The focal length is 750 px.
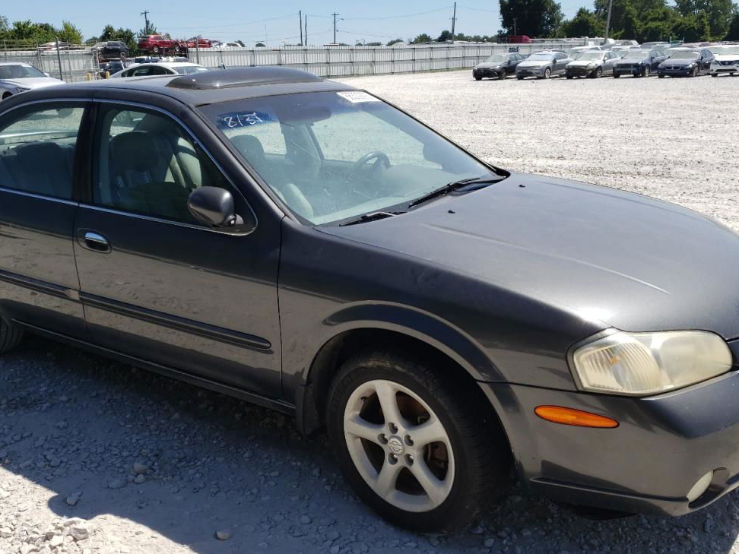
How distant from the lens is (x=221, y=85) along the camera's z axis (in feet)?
11.8

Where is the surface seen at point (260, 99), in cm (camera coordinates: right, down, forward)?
(-52, -85, 358)

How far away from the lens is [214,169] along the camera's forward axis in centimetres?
317

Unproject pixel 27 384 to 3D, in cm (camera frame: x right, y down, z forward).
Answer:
(-197, 62, 423)

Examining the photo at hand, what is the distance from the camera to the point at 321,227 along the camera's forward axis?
2.98 metres

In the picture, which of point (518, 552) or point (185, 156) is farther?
point (185, 156)

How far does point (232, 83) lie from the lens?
3.66m

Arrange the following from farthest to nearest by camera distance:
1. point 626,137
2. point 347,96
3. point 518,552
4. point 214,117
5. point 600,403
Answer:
point 626,137, point 347,96, point 214,117, point 518,552, point 600,403

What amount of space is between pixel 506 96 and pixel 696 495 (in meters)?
24.4

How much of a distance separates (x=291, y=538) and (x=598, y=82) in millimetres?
33827

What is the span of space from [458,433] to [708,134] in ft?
43.8

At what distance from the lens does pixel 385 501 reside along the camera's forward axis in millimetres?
2905

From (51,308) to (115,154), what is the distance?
93 cm

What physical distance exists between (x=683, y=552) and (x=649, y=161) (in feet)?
31.1

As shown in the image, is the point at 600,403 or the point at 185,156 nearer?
the point at 600,403

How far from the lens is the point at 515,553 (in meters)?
2.80

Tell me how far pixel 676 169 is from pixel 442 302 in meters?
9.12

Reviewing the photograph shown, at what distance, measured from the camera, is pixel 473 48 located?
57.9 metres

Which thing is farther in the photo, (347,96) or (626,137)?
(626,137)

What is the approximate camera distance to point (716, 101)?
70.0 ft

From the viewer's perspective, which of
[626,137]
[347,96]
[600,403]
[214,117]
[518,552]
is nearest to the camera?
[600,403]

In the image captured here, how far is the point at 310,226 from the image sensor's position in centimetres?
298

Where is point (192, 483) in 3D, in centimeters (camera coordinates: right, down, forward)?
(-78, 91, 327)
